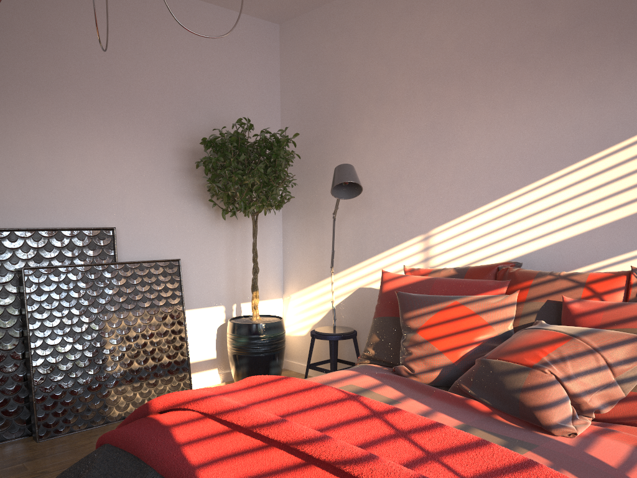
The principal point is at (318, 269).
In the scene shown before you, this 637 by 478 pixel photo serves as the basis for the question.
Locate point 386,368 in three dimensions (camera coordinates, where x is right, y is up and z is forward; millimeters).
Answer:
(339, -495, 2744)

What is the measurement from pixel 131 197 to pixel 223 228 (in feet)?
2.54

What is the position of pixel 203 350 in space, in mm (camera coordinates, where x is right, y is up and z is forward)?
(-888, -629, 4261)

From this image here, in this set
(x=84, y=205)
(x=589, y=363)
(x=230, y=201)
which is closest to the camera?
(x=589, y=363)

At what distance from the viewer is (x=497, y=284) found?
9.40ft

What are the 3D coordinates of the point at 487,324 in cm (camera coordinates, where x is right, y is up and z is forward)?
(80, -26, 261)

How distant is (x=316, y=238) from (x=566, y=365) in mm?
2650

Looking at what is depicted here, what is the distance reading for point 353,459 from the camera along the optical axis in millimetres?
1430

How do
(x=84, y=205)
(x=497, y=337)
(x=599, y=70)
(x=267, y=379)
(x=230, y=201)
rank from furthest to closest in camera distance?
(x=230, y=201)
(x=84, y=205)
(x=599, y=70)
(x=497, y=337)
(x=267, y=379)

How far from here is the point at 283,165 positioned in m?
4.00

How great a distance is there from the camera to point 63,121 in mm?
3478

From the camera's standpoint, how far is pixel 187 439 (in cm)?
185

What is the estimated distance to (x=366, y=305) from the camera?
4066 millimetres

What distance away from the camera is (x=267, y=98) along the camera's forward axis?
4.55m

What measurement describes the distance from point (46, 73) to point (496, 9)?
8.95 ft

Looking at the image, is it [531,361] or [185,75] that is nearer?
[531,361]

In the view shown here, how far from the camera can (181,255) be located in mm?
4094

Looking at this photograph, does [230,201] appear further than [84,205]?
Yes

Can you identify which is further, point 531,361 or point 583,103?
point 583,103

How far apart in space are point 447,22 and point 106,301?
2.78 metres

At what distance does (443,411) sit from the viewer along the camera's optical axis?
212 centimetres

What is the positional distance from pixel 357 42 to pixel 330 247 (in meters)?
1.52

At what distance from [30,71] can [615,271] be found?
138 inches
